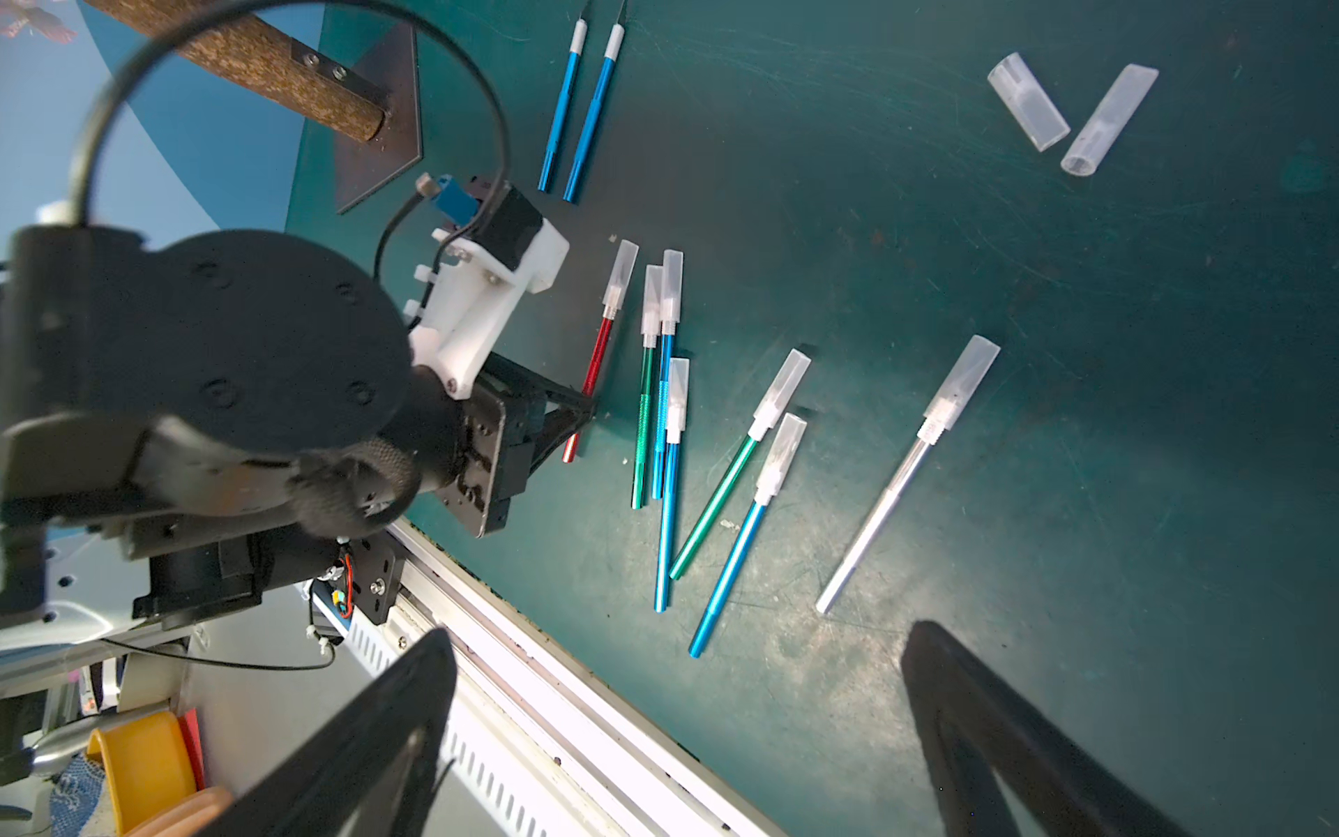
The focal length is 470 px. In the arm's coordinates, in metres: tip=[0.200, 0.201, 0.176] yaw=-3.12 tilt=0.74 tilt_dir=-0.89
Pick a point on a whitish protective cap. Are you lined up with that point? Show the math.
Whitish protective cap: at (774, 402)
Going straight down, the gripper lands at: (830, 531)
Error right in the picture ≈ -0.026 m
Error up in the picture ≈ 0.063 m
Picture right, in the arm's axes = (cos(yaw), sin(yaw)) = (cos(-3.12), sin(-3.12)) = (-1.000, -0.022)
Picture up, in the arm's axes = (-sin(yaw), cos(yaw)) = (0.022, -1.000)
Move = error right · picture right + error up · picture up = -0.026 · (-1.000, -0.022) + 0.063 · (0.022, -1.000) = (0.027, -0.062) m
Goal = tip + move = (0.200, 0.201) + (0.027, -0.062) = (0.227, 0.139) m
Length of the move = √(0.027² + (-0.062)²) = 0.068 m
Lined up (within 0.02 m)? 0.068 ≥ 0.02, so no
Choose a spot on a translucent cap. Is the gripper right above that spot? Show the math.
Translucent cap: at (625, 259)
Going straight down, the gripper lands at: (830, 531)
Error right in the picture ≈ -0.125 m
Error up in the picture ≈ 0.153 m
Picture right, in the arm's axes = (cos(yaw), sin(yaw)) = (cos(-3.12), sin(-3.12)) = (-1.000, -0.022)
Picture up, in the arm's axes = (-sin(yaw), cos(yaw)) = (0.022, -1.000)
Move = error right · picture right + error up · picture up = -0.125 · (-1.000, -0.022) + 0.153 · (0.022, -1.000) = (0.128, -0.150) m
Goal = tip + move = (0.200, 0.201) + (0.128, -0.150) = (0.328, 0.051) m
Length of the move = √(0.128² + (-0.150)²) = 0.197 m
Lined up (within 0.02 m)? 0.197 ≥ 0.02, so no
